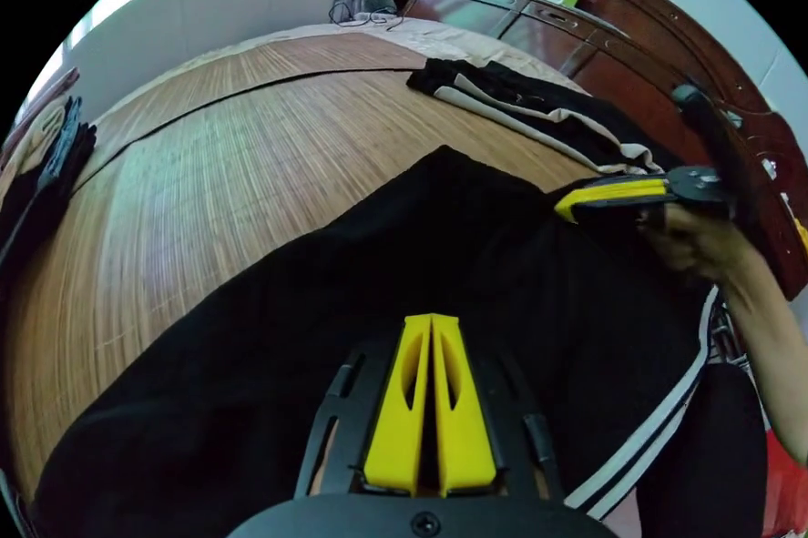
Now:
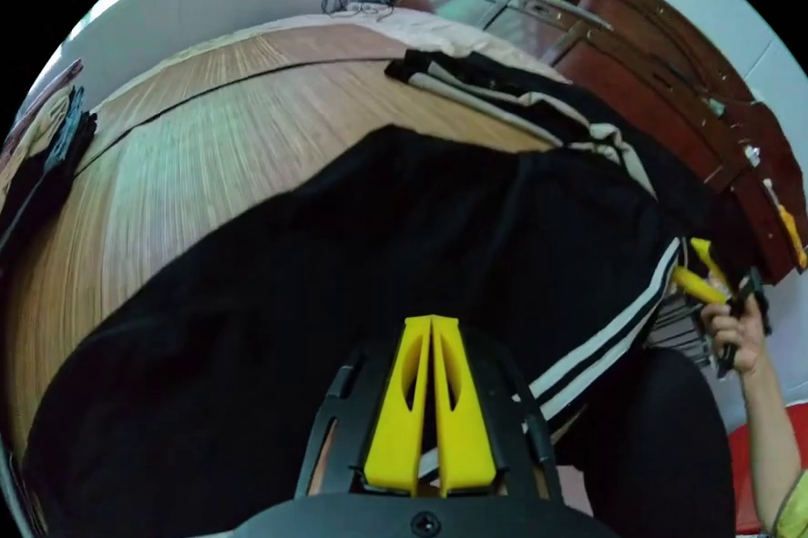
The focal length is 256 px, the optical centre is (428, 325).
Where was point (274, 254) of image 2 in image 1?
[307, 321]
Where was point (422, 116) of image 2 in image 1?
[453, 134]
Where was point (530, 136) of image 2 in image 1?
[562, 155]
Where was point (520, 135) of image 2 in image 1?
[552, 154]
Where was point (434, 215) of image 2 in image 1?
[495, 266]
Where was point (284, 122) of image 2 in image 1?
[300, 138]
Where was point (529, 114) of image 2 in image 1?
[559, 131]
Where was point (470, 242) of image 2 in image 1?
[536, 300]
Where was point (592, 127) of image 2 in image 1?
[623, 147]
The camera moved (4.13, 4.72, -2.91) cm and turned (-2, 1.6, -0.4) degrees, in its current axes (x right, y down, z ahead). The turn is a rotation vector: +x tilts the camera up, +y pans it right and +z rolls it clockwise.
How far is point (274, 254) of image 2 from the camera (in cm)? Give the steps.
Same point in image 1: (307, 321)
Lens distortion: too large to triangulate
Depth by eye ≈ 17.4 cm
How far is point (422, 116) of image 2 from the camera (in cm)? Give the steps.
Same point in image 1: (453, 134)
Lens distortion: too large to triangulate
Depth by eye ≈ 33.2 cm
